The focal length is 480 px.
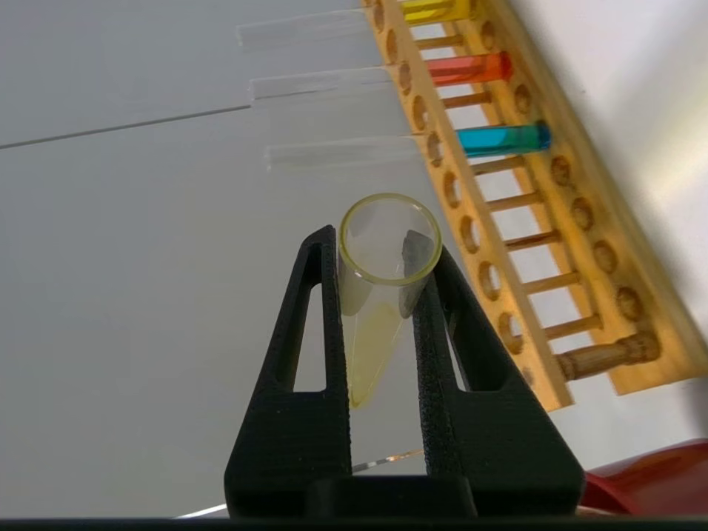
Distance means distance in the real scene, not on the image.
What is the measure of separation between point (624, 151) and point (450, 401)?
245mm

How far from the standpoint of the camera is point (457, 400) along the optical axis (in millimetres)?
80

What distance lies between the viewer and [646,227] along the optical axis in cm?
26.4

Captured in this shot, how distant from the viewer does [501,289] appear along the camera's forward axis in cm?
25.3

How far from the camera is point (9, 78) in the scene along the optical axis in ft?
1.699

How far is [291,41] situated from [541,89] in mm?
385

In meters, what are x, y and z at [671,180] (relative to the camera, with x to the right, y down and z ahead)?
(0.158, -0.042, 0.243)

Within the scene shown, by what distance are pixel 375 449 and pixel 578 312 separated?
208 millimetres

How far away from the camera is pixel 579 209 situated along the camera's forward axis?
0.293 m

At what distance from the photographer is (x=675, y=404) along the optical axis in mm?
271

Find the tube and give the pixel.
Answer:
(375, 324)

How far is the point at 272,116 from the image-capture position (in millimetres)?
541

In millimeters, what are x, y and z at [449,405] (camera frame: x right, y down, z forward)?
(16, 23, 79)

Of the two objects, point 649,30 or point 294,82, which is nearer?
point 649,30

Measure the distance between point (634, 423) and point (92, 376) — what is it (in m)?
0.424

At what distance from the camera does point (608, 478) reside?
20.3 centimetres

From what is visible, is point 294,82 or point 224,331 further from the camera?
point 294,82

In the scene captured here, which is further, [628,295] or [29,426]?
[29,426]
